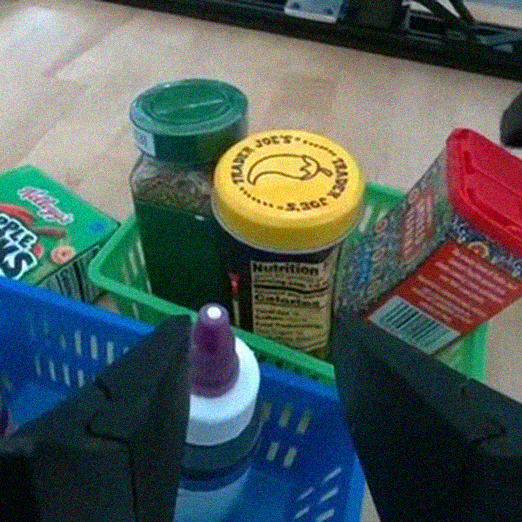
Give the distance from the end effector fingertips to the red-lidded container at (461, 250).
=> 10.0 centimeters
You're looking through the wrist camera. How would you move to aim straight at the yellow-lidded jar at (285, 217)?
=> Right 1.2 centimeters and up 1.1 centimeters
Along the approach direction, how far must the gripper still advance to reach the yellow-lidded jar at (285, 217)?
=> 4.8 centimeters
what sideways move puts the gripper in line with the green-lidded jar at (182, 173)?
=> Left 2.1 centimeters
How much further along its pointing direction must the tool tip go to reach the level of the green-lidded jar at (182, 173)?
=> 9.0 centimeters
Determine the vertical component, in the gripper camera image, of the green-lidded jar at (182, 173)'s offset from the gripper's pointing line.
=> Up 1.5 centimeters
